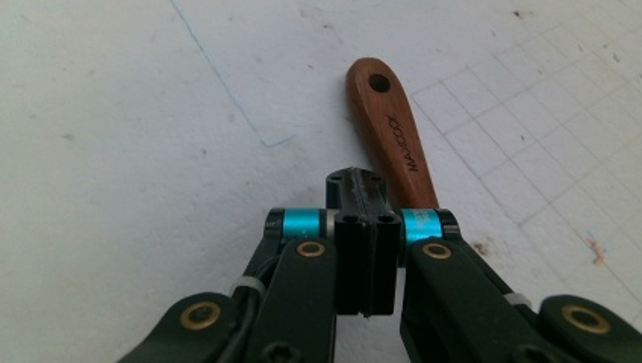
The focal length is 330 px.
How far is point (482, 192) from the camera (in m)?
0.136
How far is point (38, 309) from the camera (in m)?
0.099
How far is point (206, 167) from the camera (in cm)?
12.5
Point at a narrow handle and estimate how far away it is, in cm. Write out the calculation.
Location: (383, 120)
Edges: (366, 144), (415, 128)
Apparent size = sqrt((415 - 366)^2 + (144 - 128)^2) = 52 px
Actual size ≈ 2.1 cm
Depth = focal length * actual size / apparent size = 330 * 2.1 / 52 = 13.3 cm
